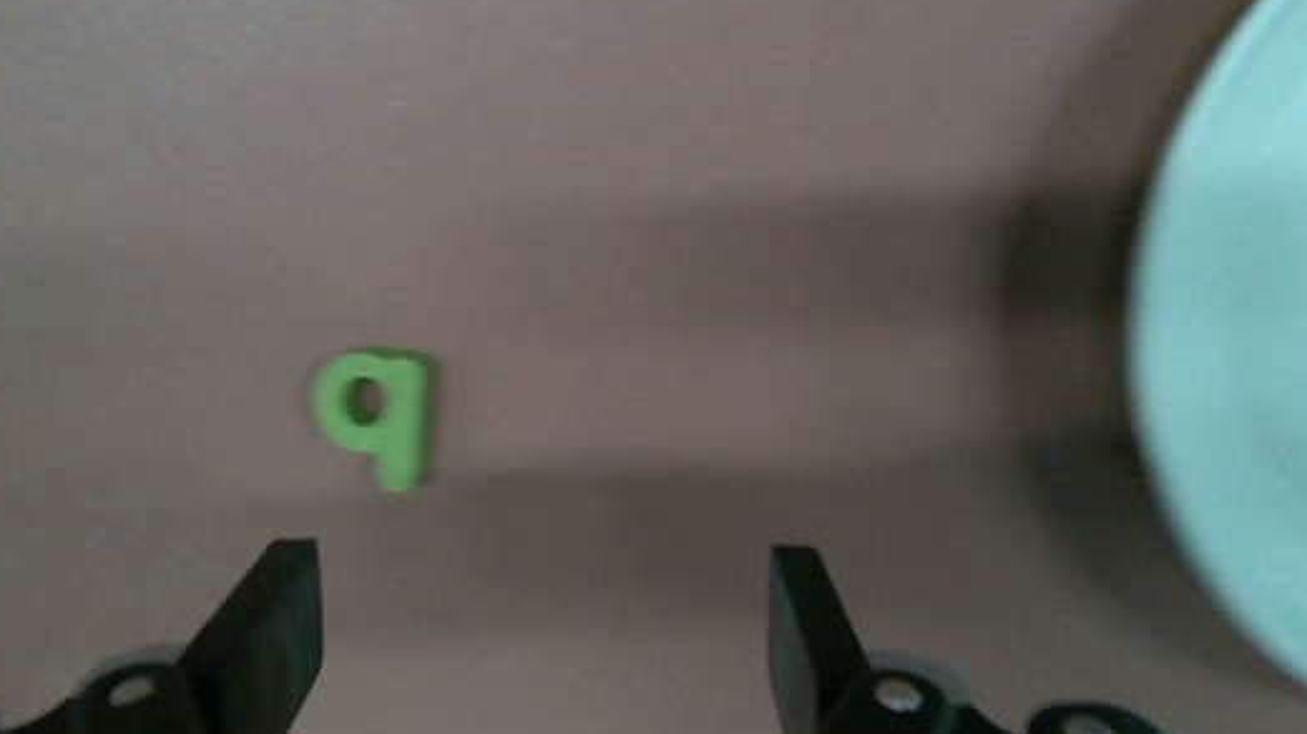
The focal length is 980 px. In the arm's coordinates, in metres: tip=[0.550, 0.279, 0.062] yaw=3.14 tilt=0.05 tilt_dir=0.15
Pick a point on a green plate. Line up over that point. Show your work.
Green plate: at (1270, 315)
Where the gripper would land: (578, 449)
Offset right in the image ≈ 0.153 m
Offset up in the image ≈ 0.033 m
Image right, in the arm's axes = (cos(yaw), sin(yaw)) = (cos(3.14), sin(3.14)) = (-1.000, 0.002)
Image up, in the arm's axes = (-sin(yaw), cos(yaw)) = (-0.002, -1.000)
Move = offset right × image right + offset up × image up = 0.153 × (-1.000, 0.002) + 0.033 × (-0.002, -1.000) = (-0.153, -0.033) m
Target = tip + move = (0.550, 0.279) + (-0.153, -0.033) = (0.397, 0.246) m
Length of the move = √((-0.153)² + (-0.033)²) = 0.157 m
Already lined up (within 0.02 m)? 0.157 ≥ 0.02, so no
